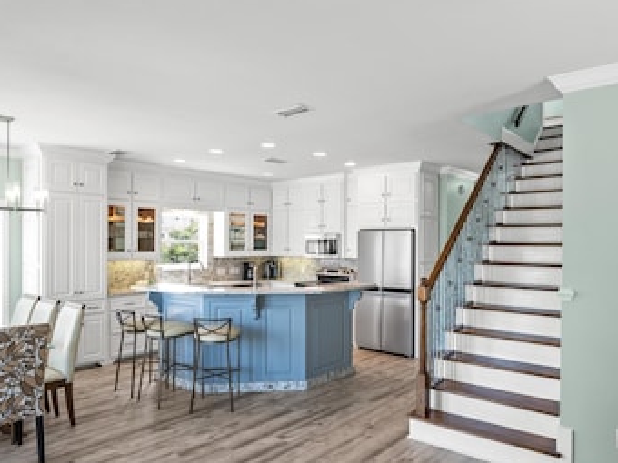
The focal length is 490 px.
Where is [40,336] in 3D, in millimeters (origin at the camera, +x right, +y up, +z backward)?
(-1834, -724, -3459)

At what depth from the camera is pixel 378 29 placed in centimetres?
247

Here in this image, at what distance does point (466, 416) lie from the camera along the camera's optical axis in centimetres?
370

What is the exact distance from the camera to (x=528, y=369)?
3704 mm

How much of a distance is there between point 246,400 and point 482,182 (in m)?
3.12

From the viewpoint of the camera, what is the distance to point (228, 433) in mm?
3981

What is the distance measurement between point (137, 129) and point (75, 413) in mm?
2650

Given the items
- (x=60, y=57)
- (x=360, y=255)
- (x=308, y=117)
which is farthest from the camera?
(x=360, y=255)

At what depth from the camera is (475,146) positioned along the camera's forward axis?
5454 mm

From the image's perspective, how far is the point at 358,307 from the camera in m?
6.99

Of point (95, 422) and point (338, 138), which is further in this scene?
point (338, 138)

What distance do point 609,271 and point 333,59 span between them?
2134 millimetres

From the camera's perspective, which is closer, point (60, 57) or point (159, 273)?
point (60, 57)

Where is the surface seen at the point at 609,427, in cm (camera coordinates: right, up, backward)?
(185, -120, -291)

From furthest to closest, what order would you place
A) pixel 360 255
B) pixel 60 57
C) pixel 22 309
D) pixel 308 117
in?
pixel 360 255
pixel 22 309
pixel 308 117
pixel 60 57

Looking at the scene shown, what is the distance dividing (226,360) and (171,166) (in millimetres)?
3078

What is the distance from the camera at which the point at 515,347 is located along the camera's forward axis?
3824 millimetres

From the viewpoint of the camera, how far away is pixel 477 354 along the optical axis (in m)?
4.06

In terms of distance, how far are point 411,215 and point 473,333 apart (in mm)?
2752

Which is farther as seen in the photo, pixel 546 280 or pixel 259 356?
pixel 259 356

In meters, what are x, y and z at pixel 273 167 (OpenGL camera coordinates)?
(-0.49, 0.90, -6.96)

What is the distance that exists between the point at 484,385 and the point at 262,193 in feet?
17.6

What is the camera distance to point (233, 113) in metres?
4.11
